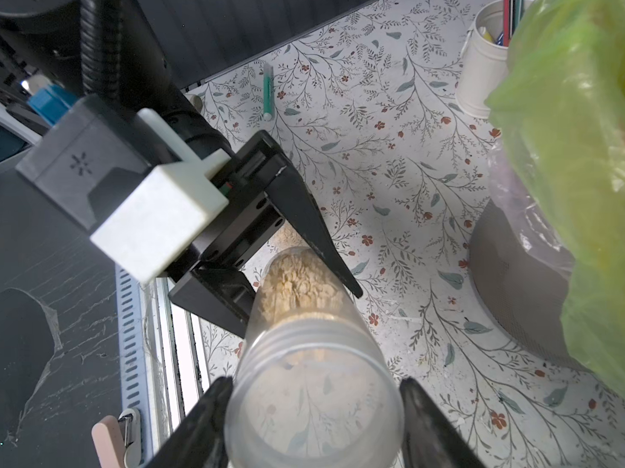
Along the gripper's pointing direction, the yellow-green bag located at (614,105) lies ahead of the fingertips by 2.6in.
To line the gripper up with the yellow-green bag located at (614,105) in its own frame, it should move 4.8in right and 3.1in up.
